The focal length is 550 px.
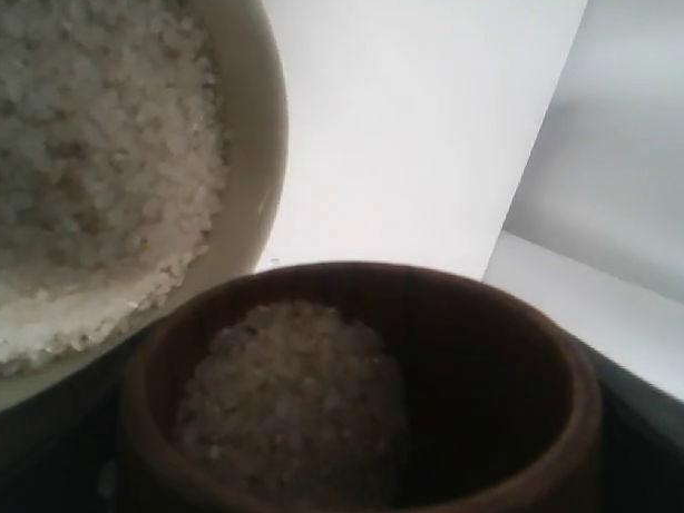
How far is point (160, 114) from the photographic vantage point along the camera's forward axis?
0.133 m

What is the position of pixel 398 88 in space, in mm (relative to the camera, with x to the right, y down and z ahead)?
(29, -87, 281)

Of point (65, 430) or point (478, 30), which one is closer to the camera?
point (65, 430)

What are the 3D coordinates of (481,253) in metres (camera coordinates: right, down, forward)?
(0.111, -0.003, 0.436)

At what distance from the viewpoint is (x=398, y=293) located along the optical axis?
12.0cm

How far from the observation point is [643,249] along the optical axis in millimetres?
412

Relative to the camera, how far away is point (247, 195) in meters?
0.156

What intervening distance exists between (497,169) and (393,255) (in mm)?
135

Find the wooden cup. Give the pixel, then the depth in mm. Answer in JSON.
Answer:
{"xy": [358, 378], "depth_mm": 113}

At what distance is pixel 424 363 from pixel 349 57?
0.168 meters

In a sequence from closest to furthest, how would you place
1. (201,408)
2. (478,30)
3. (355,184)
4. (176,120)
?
(201,408)
(176,120)
(355,184)
(478,30)

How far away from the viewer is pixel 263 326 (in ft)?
0.371

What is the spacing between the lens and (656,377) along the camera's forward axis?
384 mm

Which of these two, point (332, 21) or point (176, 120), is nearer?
point (176, 120)

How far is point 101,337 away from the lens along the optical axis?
0.140 m

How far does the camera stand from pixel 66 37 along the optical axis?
11.4cm

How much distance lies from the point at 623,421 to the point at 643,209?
39.3 centimetres

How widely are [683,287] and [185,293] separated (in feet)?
1.214
